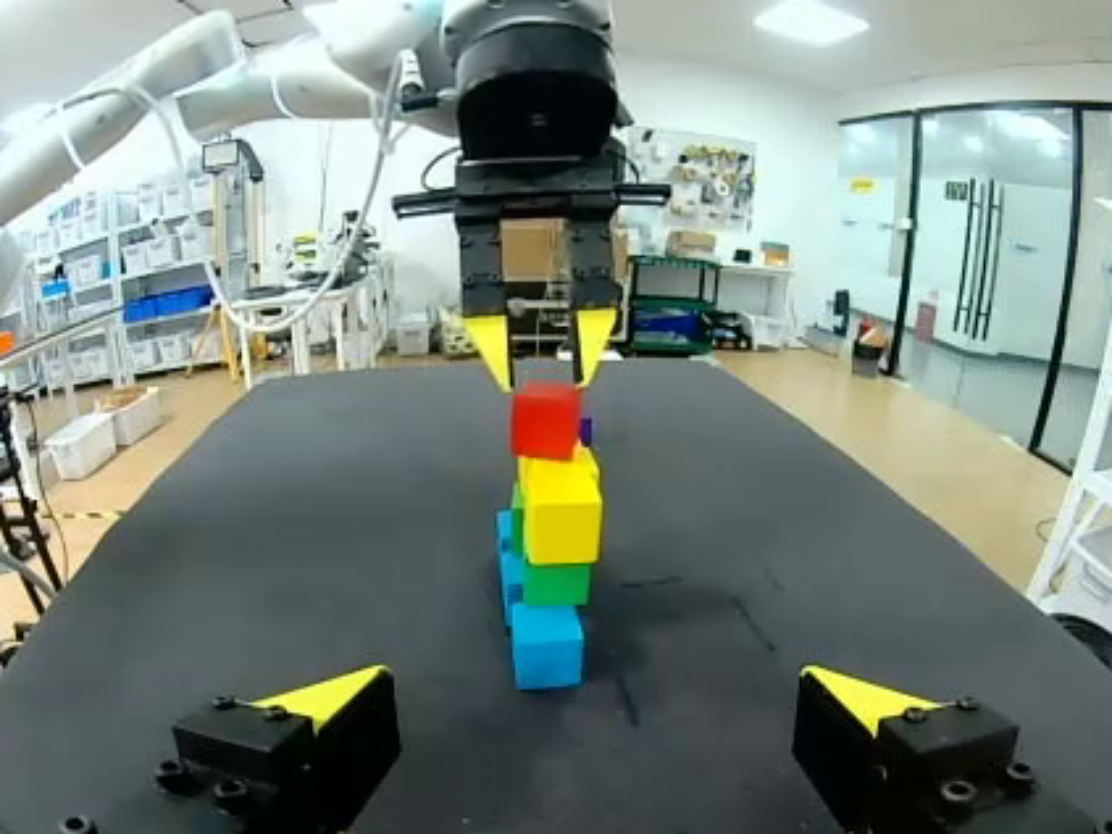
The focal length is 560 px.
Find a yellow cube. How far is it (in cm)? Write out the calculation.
Location: (561, 488)
Edges: (524, 511), (600, 506)
Span in the image = sqrt((600 - 524)**2 + (511 - 506)**2) = 76 px
Physical span ~ 3.1 cm
Depth = focal length * physical span / span in the image = 560 * 3.1 / 76 = 22.8 cm
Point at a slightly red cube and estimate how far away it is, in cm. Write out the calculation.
Location: (542, 409)
Edges: (546, 385), (546, 459)
Span in the image = 459 - 385 = 74 px
Physical span ~ 3.4 cm
Depth = focal length * physical span / span in the image = 560 * 3.4 / 74 = 25.7 cm
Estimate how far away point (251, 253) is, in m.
3.46
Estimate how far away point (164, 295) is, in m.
3.21
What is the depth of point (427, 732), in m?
0.21
